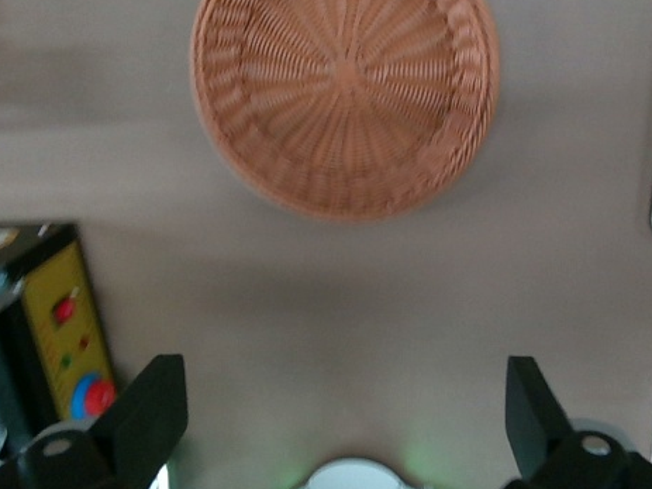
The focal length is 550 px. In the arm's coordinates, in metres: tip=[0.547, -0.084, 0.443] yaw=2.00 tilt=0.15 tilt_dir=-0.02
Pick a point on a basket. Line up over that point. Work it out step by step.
Basket: at (348, 61)
Spot straight below the gripper: (404, 116)
Gap right in the image ≈ -0.056 m
Gap up in the image ≈ 0.056 m
Image right, in the arm's axes = (cos(yaw), sin(yaw)) = (cos(2.00), sin(2.00)) = (-0.416, 0.909)
Image up, in the arm's axes = (-sin(yaw), cos(yaw)) = (-0.909, -0.416)
Move = gap right · image right + gap up · image up = -0.056 · (-0.416, 0.909) + 0.056 · (-0.909, -0.416) = (-0.028, -0.074) m
Goal = tip + move = (0.547, -0.084) + (-0.028, -0.074) = (0.519, -0.158) m
Distance to move = √((-0.028)² + (-0.074)²) = 0.079 m
Already lined up (within 0.02 m)? 0.079 ≥ 0.02, so no
